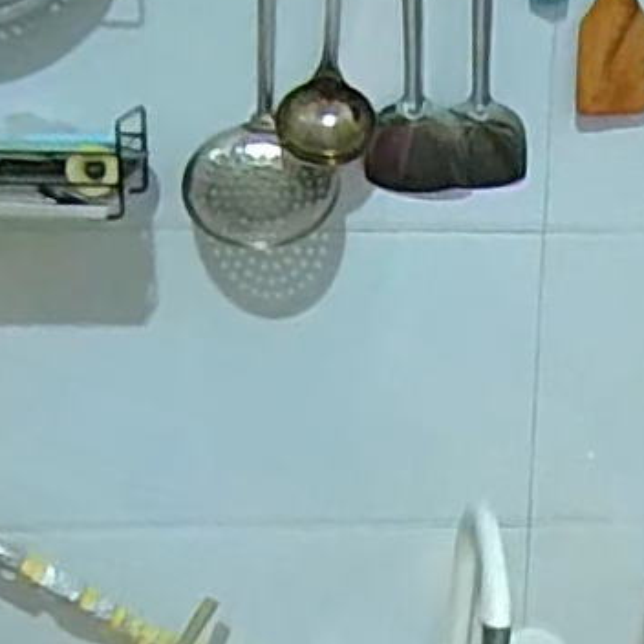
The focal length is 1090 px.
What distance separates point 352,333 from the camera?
3.396 ft

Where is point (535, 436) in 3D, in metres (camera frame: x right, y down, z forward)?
(0.209, 0.112, 1.071)

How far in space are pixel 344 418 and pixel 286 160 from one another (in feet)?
0.892

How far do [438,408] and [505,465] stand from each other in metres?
0.087

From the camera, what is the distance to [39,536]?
103.0cm

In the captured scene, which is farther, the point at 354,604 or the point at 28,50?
the point at 354,604

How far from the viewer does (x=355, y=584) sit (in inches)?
43.61

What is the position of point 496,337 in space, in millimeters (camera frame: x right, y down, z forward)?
(167, 15, 1037)

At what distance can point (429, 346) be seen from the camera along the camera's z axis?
1039mm

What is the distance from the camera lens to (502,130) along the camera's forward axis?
0.945m

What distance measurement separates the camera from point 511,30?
0.924 metres

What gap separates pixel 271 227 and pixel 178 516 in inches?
12.06

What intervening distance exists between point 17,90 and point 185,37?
14.7 cm

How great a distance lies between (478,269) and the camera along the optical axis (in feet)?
3.322

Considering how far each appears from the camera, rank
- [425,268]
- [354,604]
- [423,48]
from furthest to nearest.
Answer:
1. [354,604]
2. [425,268]
3. [423,48]

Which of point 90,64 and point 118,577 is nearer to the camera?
point 90,64

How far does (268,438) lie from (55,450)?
0.196 metres

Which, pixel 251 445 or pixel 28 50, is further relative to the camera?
pixel 251 445

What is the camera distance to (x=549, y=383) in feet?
3.504

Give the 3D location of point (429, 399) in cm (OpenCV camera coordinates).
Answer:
(10.4, 7.5, 106.1)

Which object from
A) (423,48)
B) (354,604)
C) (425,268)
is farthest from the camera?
(354,604)

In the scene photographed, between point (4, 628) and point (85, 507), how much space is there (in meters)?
0.163

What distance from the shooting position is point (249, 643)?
110.5 centimetres
